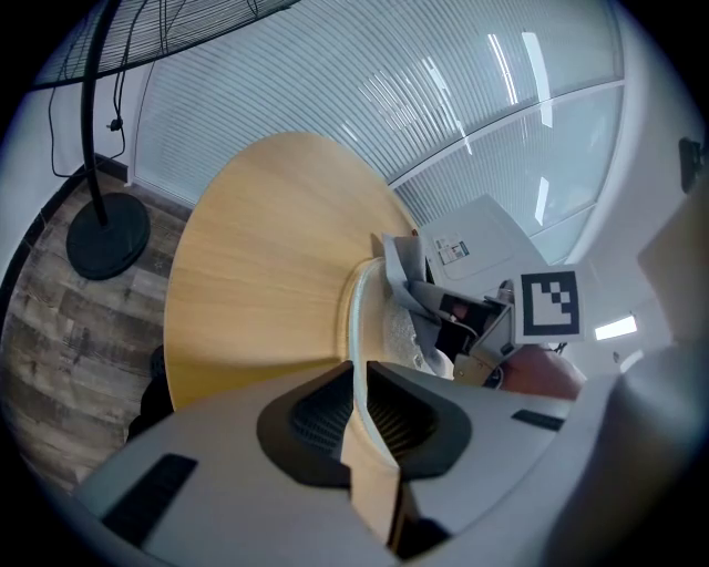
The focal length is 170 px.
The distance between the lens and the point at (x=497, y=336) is 11.3 cm.
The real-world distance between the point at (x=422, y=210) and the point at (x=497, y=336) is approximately 85.5 cm.
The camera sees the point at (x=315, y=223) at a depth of 14.5 cm.
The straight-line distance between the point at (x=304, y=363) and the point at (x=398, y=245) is 19.7 cm.
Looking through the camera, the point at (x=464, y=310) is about 15.1 cm away.
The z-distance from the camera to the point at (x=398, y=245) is 23.2 cm.
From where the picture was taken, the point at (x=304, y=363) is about 8.9 cm away.
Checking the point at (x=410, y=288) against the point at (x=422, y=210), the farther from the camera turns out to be the point at (x=422, y=210).
